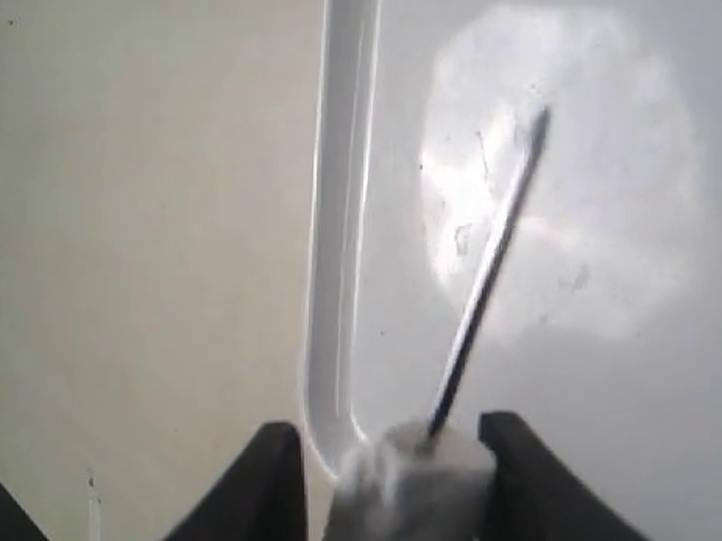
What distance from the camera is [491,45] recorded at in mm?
213

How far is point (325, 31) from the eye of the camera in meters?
0.260

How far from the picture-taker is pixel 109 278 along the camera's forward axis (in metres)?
0.440

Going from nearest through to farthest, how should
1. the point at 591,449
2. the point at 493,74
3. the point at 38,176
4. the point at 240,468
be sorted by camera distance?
the point at 240,468, the point at 591,449, the point at 493,74, the point at 38,176

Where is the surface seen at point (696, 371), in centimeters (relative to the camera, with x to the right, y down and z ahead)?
(7.5, 2.3, 17.0)

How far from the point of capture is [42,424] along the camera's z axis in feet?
1.782

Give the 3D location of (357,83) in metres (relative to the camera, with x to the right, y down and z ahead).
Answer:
(-0.001, -0.063, 0.258)

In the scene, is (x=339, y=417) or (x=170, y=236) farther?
(x=170, y=236)

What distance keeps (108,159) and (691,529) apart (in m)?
0.360

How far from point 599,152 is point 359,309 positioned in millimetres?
106

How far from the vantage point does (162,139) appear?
0.382 m

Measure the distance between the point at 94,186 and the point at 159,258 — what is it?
9.4cm

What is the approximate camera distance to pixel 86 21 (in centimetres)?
45.2

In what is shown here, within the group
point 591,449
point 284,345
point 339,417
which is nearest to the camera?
point 591,449

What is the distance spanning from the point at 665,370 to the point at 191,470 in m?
0.258

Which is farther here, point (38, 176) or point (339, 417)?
point (38, 176)

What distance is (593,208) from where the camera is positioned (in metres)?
0.189

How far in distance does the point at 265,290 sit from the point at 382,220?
0.080 metres

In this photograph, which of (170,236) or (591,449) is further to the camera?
(170,236)

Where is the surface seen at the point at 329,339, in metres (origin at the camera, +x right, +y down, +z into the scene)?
(-0.011, 0.024, 0.273)

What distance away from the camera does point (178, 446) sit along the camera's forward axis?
1.251 feet

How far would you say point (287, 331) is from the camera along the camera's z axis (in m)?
0.302

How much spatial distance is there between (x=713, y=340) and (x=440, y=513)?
92mm
